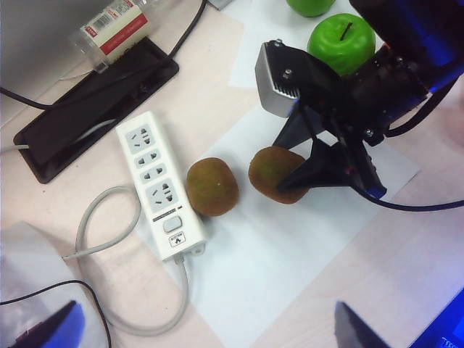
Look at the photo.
Across the image, toward the power strip at [176, 226], which way does the brown kiwi at [274, 162] need to go? Left or right?
left
The power strip at [176, 226] stays put; if you carried the green apple at [342, 40] there, would you move it right or left across the image?
left
Is the width of the power strip at [176, 226] under 2 cm? Reply YES or NO.
NO
In this photo, which way must the power strip at [176, 226] travel vertically to reach the brown kiwi at [274, 162]: up or down?
up
Assuming the green apple at [342, 40] stays put, should the brown kiwi at [274, 162] be carried down or up in the picture to reach it?
up
